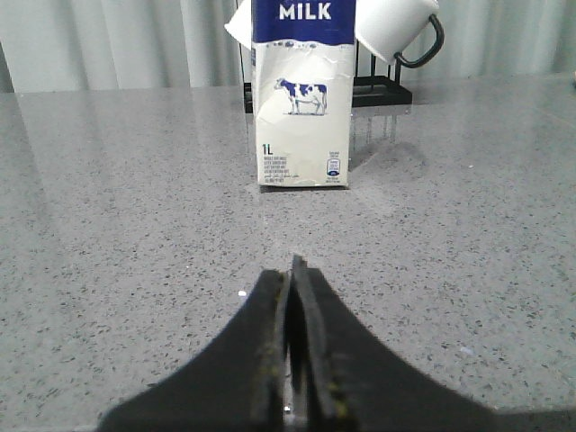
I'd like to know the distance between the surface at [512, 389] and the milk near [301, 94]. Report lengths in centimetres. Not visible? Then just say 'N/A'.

22.7

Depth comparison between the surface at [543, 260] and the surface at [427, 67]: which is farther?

surface at [427, 67]

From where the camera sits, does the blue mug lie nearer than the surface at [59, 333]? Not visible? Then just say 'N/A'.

N/A

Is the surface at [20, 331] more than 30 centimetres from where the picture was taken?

Nope

